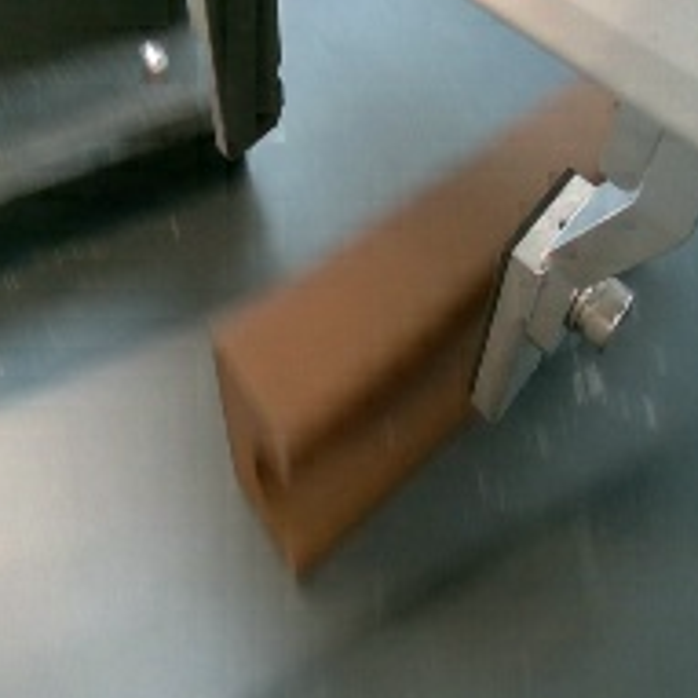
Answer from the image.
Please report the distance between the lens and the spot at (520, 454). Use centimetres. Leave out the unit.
16.1
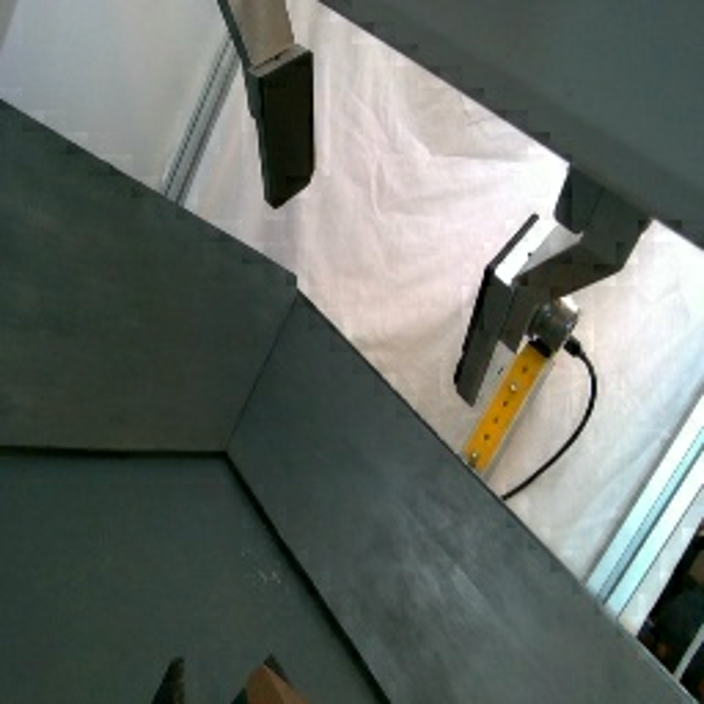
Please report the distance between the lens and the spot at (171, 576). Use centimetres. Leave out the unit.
33.8
